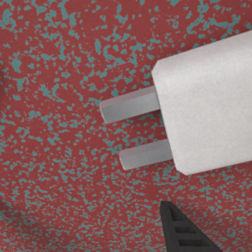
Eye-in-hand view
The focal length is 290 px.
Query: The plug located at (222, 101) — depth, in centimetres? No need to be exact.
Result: 9 centimetres
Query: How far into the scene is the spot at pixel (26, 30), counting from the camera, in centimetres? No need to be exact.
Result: 9 centimetres
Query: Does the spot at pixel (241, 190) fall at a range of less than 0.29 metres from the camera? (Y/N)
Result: Y
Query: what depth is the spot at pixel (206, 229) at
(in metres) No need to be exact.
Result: 0.15 metres
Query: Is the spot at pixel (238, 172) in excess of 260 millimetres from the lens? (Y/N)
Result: N
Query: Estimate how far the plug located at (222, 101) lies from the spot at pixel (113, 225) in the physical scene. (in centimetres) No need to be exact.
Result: 9 centimetres
